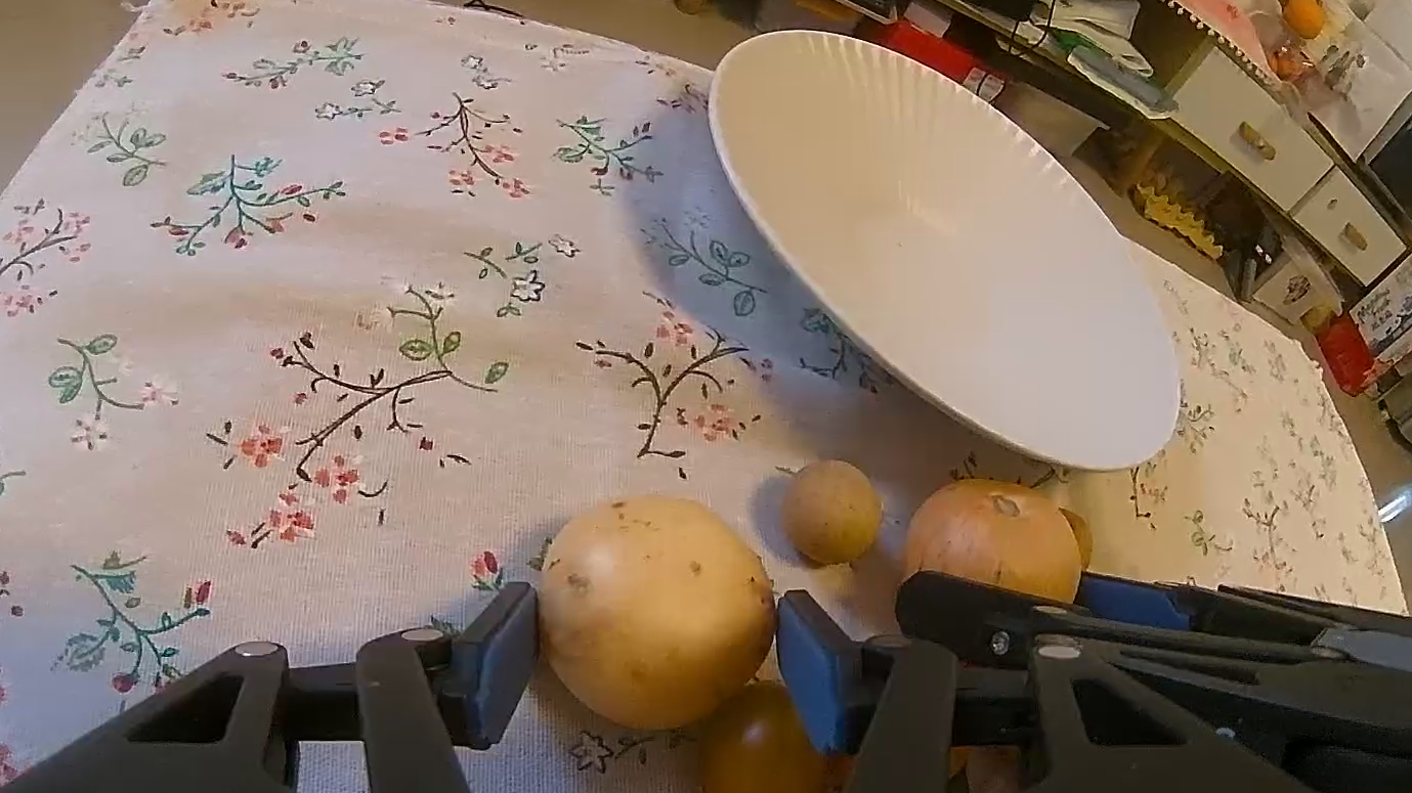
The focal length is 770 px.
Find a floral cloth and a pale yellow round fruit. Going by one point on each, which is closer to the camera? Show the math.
Floral cloth: pixel (347, 290), depth ≈ 19.1 cm
Pale yellow round fruit: pixel (654, 599), depth ≈ 14.0 cm
Compare the depths: 14.0 < 19.1
Answer: pale yellow round fruit
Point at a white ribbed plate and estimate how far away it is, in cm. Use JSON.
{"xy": [927, 220], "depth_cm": 29.9}
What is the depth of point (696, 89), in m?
0.28
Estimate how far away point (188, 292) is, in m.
0.17
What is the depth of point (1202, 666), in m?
0.10
